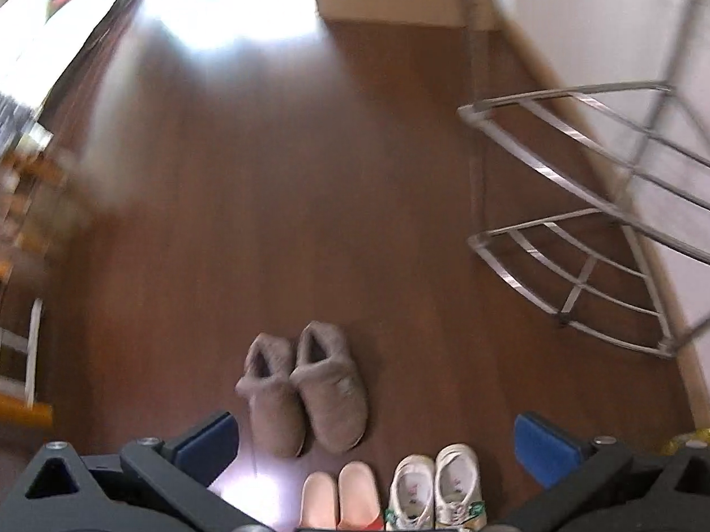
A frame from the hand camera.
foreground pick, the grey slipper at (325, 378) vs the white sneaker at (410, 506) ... The white sneaker
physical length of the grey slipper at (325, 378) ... 27 cm
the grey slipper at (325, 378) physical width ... 13 cm
